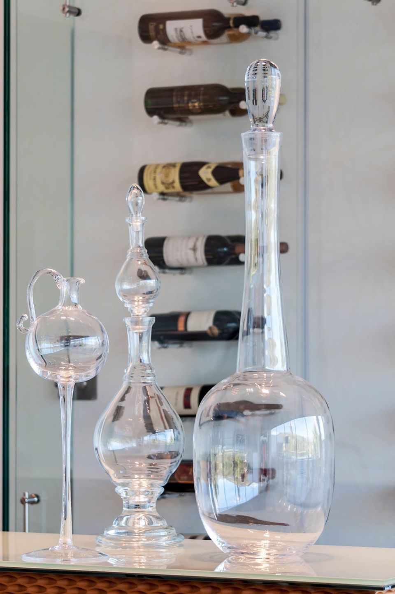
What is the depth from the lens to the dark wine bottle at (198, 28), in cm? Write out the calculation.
Edges: (137, 32), (259, 23)
Physical size across the view ≈ 29.2 cm
Apparent size = √((259 − 137)² + (32 − 23)²) = 122 px
Focal length ≈ 1840 px
Depth = focal length × physical size ÷ apparent size = 1840 × 29.2 ÷ 122 = 440.4 cm
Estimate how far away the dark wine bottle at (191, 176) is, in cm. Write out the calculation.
Edges: (137, 180), (243, 175)
Physical size across the view ≈ 25.3 cm
Apparent size = √((243 − 137)² + (180 − 175)²) = 106 px
Depth = focal length × physical size ÷ apparent size = 1840 × 25.3 ÷ 106 = 439.2 cm
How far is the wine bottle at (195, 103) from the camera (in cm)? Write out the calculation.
Edges: (143, 105), (245, 98)
Physical size across the view ≈ 24.3 cm
Apparent size = √((245 − 143)² + (105 − 98)²) = 102 px
Depth = focal length × physical size ÷ apparent size = 1840 × 24.3 ÷ 102 = 438.4 cm
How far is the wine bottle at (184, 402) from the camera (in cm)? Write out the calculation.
Edges: (161, 388), (213, 385)
Physical size across the view ≈ 12.4 cm
Apparent size = √((213 − 161)² + (388 − 385)²) = 52 px
Depth = focal length × physical size ÷ apparent size = 1840 × 12.4 ÷ 52 = 438.8 cm
